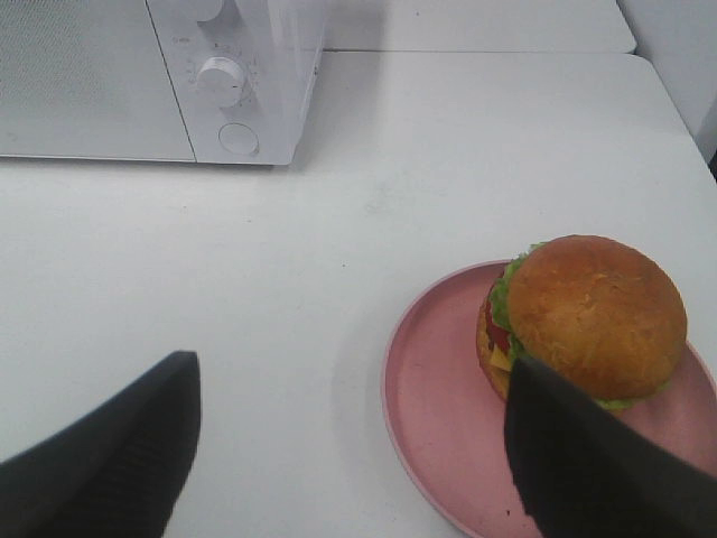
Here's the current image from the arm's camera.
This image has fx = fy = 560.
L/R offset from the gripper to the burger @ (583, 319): 13 cm to the right
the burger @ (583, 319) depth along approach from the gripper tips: 17 cm
